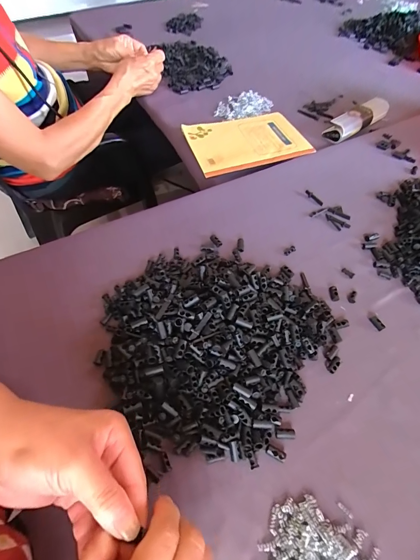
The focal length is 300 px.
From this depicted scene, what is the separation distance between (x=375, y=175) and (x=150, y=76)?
478 mm

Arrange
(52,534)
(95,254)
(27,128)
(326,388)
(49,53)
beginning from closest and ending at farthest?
1. (52,534)
2. (326,388)
3. (95,254)
4. (27,128)
5. (49,53)

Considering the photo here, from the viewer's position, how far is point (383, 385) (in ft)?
1.05

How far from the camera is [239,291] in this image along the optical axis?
0.32 m

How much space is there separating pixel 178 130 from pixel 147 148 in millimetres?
113

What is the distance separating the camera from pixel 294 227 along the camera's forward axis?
0.43 m

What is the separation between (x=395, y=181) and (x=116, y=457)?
1.845 feet

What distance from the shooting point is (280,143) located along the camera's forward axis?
0.55m

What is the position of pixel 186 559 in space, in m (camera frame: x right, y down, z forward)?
(-0.014, 0.165, 0.175)

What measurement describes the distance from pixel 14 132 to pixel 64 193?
246 mm

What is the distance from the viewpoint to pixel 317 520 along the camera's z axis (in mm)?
251

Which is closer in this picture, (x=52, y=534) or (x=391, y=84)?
(x=52, y=534)

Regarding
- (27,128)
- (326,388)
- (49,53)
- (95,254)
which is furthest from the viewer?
(49,53)

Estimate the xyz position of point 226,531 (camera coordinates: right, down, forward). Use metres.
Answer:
(0.014, 0.212, 0.250)

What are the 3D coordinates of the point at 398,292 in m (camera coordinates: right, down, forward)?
(0.245, 0.016, 0.386)

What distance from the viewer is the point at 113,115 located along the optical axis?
0.57 meters

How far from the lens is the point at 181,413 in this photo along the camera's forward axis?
28.2cm

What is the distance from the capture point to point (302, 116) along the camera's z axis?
647 millimetres

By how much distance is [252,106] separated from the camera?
2.076 ft

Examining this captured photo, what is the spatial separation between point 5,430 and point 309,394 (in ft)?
0.87

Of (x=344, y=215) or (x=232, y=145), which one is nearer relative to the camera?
(x=344, y=215)

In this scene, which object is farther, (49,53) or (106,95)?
(49,53)

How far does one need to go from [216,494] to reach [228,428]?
0.06m
